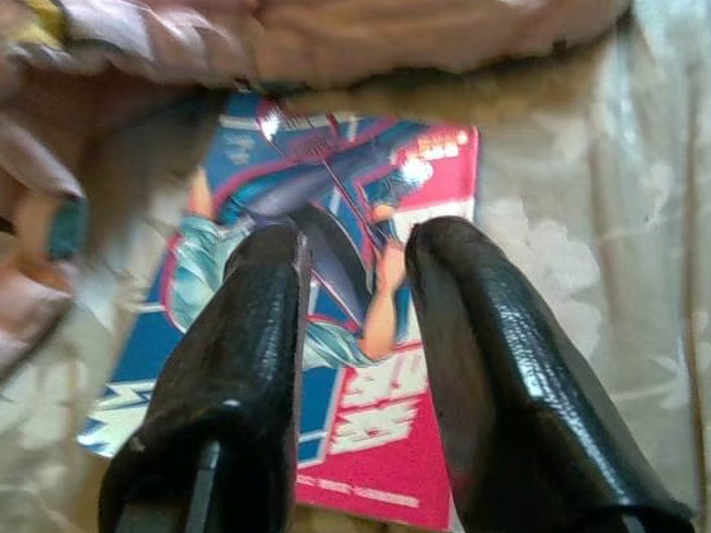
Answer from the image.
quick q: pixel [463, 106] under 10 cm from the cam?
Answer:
no
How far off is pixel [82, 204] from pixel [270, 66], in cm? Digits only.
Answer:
13.6
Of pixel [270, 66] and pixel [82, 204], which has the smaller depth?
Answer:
pixel [82, 204]
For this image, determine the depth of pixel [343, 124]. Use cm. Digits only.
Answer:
30.5
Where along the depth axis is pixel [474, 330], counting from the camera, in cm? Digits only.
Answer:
6.5
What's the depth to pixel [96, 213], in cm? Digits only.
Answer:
28.1
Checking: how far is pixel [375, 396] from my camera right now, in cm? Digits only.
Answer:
20.9
